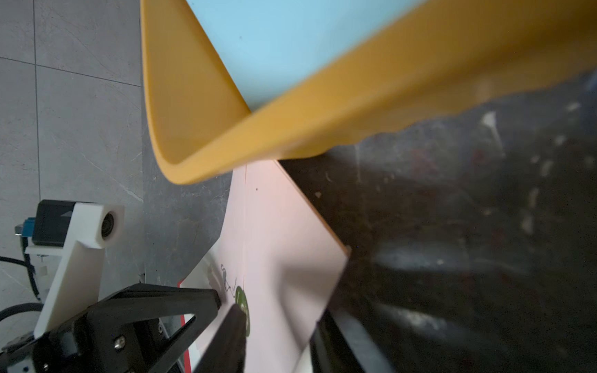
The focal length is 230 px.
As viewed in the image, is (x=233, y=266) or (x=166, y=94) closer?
(x=166, y=94)

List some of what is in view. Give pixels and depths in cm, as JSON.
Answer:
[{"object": "yellow-orange storage box", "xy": [191, 93], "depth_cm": 9.9}]

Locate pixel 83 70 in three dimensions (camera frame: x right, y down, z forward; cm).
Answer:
(-47.7, -24.0, 47.1)

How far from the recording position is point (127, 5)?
1.704ft

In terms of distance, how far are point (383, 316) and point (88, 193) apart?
2.098 feet

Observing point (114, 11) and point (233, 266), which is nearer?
point (233, 266)

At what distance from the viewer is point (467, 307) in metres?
0.071

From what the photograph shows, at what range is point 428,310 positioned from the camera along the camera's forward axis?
0.078 meters

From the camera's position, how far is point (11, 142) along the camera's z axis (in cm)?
40.2

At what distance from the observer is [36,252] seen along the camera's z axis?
14.4 cm

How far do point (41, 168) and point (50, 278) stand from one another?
46.4 cm

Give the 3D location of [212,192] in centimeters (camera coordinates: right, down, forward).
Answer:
(-7.7, 0.5, 20.0)

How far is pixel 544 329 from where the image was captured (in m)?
0.060

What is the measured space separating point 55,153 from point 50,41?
217mm

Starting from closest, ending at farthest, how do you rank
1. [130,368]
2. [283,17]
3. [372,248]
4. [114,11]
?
[283,17] → [372,248] → [130,368] → [114,11]

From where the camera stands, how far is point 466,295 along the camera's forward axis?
7.1cm

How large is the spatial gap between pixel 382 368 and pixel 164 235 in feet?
1.139

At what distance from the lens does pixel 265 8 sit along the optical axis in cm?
7.1
